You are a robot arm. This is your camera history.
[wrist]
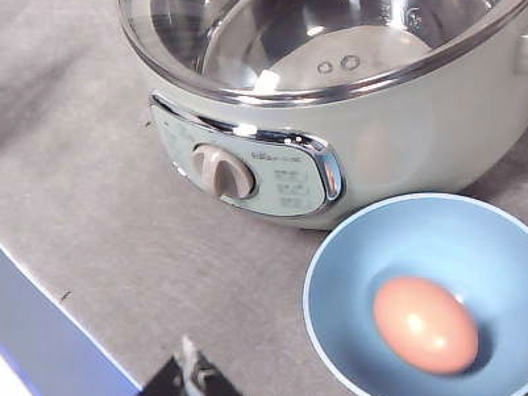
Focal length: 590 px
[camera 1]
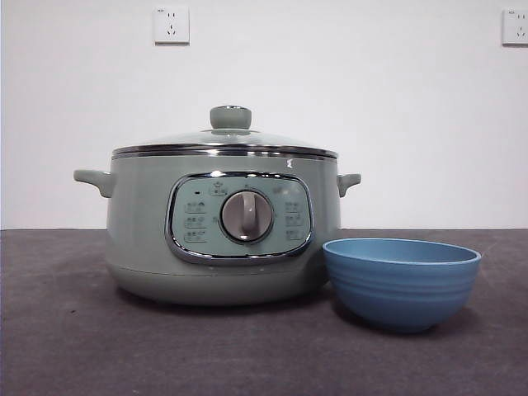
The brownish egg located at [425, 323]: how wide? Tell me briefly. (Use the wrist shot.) The real width of the brownish egg located at [425, 323] is roughly 0.04 metres.
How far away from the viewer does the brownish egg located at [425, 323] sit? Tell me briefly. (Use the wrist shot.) The camera sees the brownish egg located at [425, 323] at a depth of 0.30 metres.
